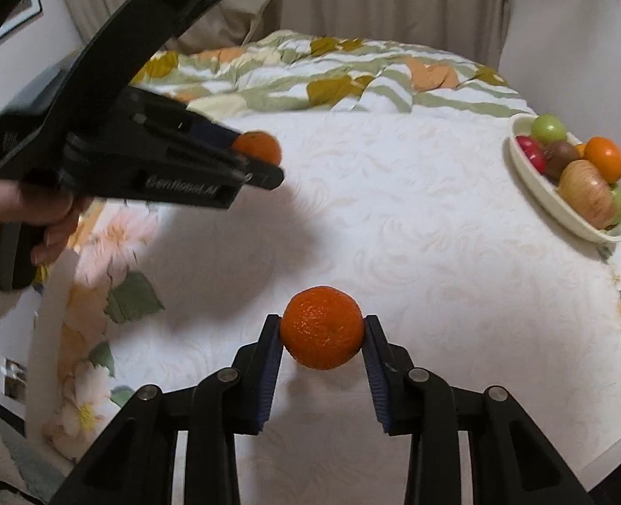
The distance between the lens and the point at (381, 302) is 7 in.
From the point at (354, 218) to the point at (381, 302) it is 3 in.
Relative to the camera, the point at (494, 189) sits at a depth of 8 in.
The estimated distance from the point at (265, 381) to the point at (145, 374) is 6 in.
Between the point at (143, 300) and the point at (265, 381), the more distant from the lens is the point at (143, 300).
